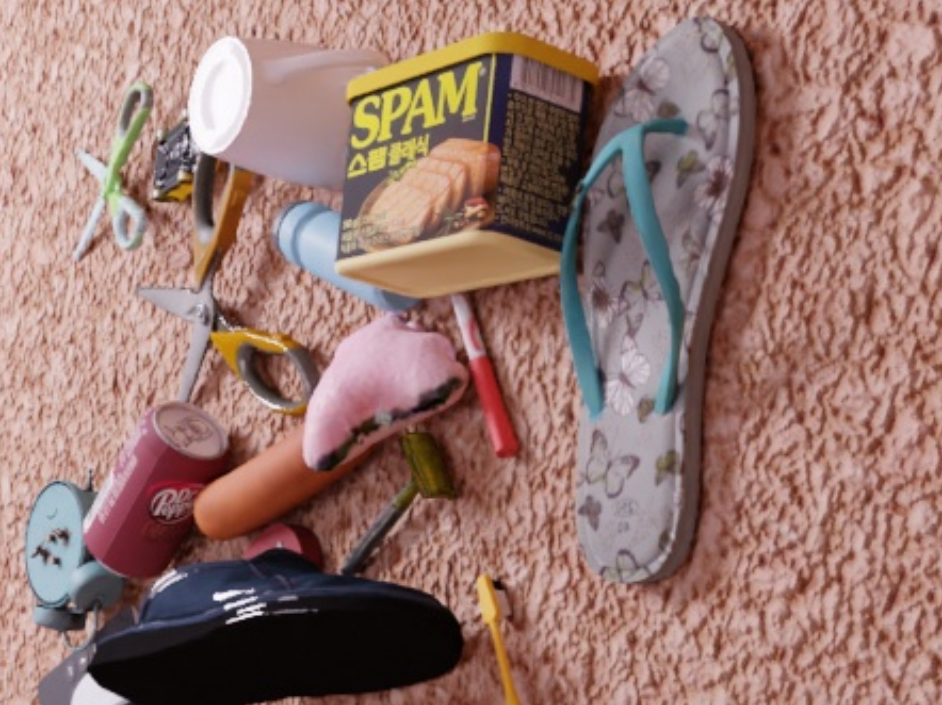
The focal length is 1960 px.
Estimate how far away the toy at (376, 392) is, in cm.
108.0
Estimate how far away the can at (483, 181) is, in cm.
100.8
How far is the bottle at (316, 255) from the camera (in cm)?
112.9
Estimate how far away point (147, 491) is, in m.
1.23
